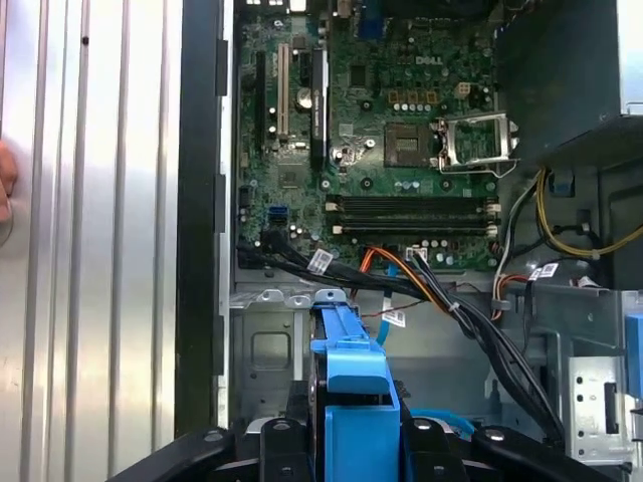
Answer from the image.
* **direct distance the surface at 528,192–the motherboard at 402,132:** 0.131 m
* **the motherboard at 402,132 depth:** 0.375 m
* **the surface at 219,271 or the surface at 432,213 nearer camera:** the surface at 219,271
